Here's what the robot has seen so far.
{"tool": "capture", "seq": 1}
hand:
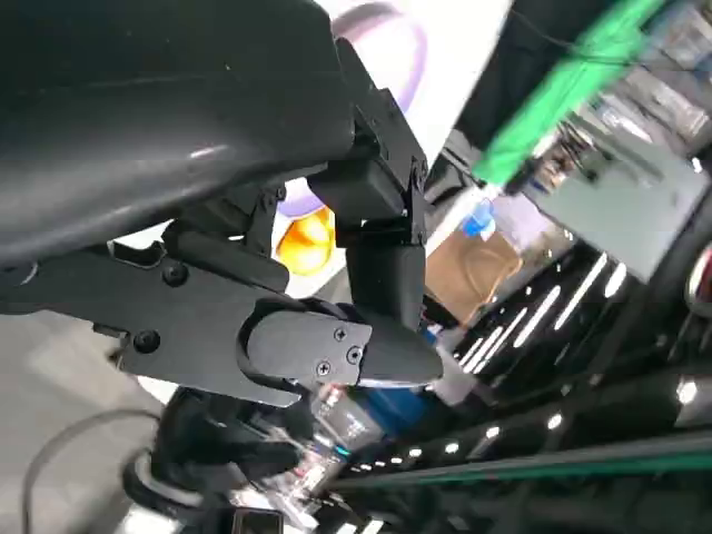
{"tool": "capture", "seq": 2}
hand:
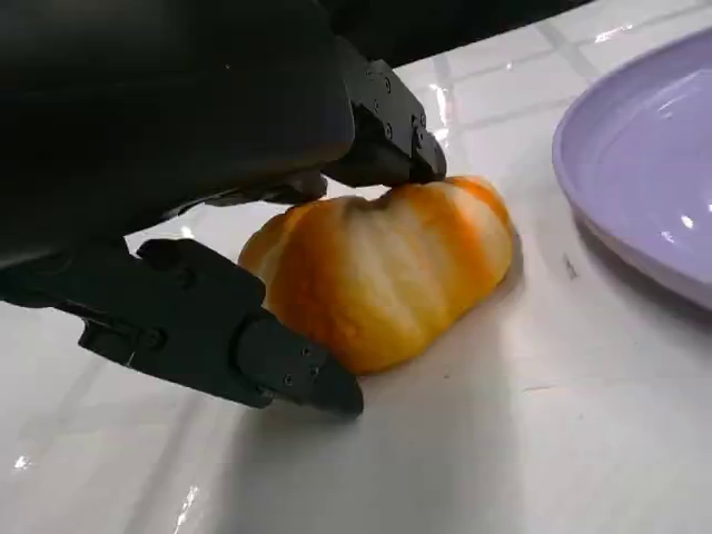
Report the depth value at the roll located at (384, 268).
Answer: 0.14 m
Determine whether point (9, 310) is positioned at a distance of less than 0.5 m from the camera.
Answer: yes
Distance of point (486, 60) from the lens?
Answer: 0.36 m
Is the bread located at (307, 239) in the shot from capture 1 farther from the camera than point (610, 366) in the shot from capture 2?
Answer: yes
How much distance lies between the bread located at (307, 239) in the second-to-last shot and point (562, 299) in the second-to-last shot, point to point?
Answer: 5.34 m
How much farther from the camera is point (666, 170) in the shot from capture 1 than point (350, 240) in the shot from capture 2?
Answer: 1.18 m
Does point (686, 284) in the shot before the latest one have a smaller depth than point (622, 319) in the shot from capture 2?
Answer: no
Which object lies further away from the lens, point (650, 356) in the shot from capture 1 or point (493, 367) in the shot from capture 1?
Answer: point (493, 367) in the shot from capture 1
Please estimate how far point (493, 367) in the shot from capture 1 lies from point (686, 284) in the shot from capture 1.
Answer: 2.46 m
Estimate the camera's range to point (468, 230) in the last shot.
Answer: 0.15 m
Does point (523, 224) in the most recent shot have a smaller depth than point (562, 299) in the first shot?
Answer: yes
